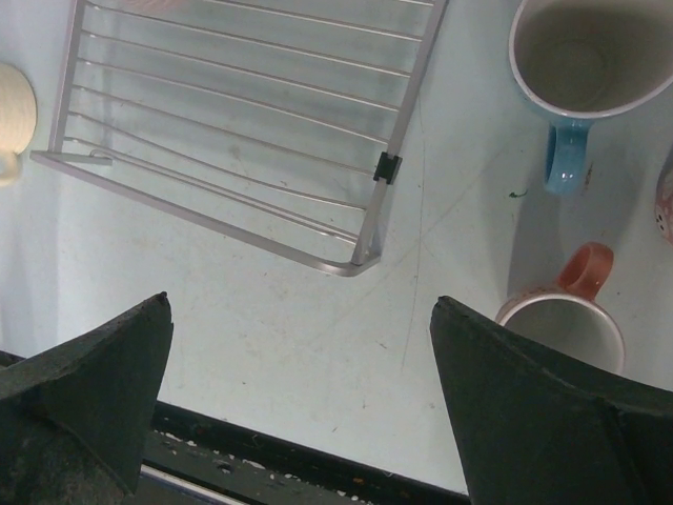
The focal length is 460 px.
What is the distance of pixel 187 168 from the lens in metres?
0.425

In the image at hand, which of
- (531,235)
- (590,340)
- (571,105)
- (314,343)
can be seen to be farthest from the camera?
(314,343)

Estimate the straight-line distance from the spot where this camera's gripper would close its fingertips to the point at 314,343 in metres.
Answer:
0.270

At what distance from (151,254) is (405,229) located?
258 millimetres

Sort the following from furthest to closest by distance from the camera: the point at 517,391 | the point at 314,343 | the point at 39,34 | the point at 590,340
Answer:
the point at 39,34
the point at 314,343
the point at 590,340
the point at 517,391

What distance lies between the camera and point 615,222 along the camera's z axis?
1.075 ft

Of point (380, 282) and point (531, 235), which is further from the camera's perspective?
point (380, 282)

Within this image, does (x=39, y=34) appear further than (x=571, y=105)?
Yes

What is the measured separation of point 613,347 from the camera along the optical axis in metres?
0.265

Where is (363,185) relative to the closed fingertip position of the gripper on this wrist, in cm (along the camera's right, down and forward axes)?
(3.3, -7.2, 22.8)

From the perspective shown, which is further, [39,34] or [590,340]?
[39,34]

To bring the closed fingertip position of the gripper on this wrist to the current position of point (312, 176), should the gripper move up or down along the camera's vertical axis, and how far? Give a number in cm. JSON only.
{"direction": "up", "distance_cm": 8.2}

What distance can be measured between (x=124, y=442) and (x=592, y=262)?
0.264 m

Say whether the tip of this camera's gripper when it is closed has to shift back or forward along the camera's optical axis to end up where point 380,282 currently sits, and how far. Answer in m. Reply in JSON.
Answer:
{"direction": "forward", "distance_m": 0.236}

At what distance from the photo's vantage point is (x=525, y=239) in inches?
13.64

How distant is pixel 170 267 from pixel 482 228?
295 mm

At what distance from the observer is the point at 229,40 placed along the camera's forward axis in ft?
1.295

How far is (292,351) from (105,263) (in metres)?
0.230

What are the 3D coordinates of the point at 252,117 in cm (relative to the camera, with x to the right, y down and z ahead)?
(-7.5, -12.0, 39.8)

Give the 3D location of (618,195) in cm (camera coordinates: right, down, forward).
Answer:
(19.4, -4.0, 32.5)

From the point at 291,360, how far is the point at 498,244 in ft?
0.680

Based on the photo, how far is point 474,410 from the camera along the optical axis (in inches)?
4.50

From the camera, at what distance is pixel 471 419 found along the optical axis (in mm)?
117

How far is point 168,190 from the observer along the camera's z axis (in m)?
0.435

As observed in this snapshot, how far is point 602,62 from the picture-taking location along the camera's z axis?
30.8 centimetres

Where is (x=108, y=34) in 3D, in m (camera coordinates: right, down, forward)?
(-0.226, -0.217, 0.432)

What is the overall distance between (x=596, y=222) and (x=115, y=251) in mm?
441
